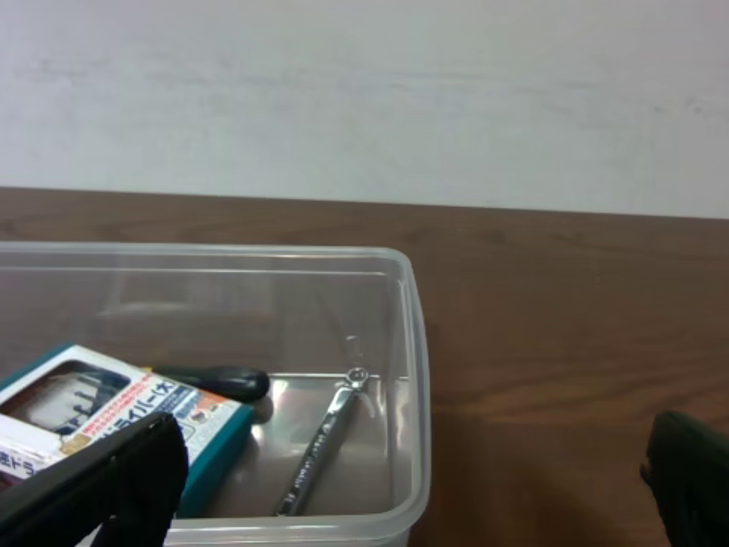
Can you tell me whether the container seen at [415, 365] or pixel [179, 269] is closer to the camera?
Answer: The container seen at [415, 365].
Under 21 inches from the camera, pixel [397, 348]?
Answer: Yes.
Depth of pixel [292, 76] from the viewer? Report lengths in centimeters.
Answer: 53.8 centimeters.
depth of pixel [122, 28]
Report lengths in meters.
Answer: 0.527 meters.
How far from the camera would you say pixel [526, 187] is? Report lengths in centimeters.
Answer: 58.5 centimeters.
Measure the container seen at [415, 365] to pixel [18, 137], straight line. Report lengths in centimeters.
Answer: 59.8 centimeters.
